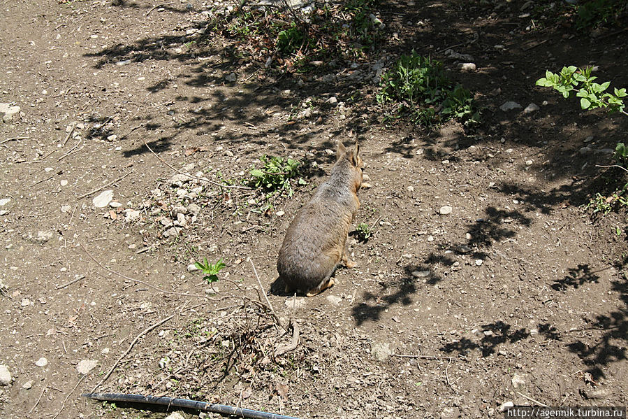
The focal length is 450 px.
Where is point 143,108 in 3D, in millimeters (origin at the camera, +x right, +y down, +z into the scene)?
(-2911, -1730, 7766)

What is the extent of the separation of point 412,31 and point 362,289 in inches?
210

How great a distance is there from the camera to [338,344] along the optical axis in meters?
4.27

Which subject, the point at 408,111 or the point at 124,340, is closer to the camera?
the point at 124,340

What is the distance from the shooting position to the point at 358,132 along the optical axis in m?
6.64

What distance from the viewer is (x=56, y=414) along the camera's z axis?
427cm

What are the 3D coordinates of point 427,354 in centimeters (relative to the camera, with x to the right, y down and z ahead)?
(103, 131, 411)

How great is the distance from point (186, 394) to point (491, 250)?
3369 mm

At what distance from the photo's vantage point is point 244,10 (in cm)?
910

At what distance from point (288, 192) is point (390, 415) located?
120 inches

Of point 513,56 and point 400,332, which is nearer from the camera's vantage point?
point 400,332

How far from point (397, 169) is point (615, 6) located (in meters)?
4.18

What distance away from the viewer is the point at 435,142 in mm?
6176

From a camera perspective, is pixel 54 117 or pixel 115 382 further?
pixel 54 117

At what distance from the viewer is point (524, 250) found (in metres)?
4.73

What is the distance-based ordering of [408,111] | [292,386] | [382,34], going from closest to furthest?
[292,386] < [408,111] < [382,34]

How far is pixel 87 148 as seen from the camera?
7.21 meters

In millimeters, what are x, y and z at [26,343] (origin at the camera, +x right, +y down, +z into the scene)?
(-3083, 1437, 4871)

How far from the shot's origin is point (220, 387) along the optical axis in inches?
165

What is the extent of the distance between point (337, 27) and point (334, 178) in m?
4.05

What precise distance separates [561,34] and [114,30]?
8.59 meters

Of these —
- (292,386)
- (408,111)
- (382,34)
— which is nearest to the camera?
(292,386)

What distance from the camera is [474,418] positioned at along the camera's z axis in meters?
3.63
